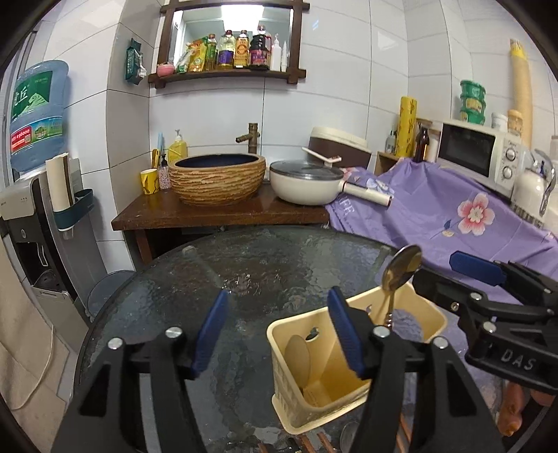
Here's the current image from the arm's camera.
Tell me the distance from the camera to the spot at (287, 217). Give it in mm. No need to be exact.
712 mm.
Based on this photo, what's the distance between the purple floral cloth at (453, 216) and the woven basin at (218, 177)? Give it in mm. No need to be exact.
875 mm.
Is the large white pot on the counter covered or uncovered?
The pot is covered with a lid.
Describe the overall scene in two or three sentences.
This is a kitchen with white tiled walls, seen past black gripper fingers. A cream two-section utensil holder sits on a dark surface in front, with a wooden counter behind it holding a basin and a white pot. There is a water dispenser on the left, a shelf of bottles on the wall and a purple floral cloth on the right.
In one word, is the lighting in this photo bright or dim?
Bright
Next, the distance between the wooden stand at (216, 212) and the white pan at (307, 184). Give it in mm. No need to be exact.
316 mm.
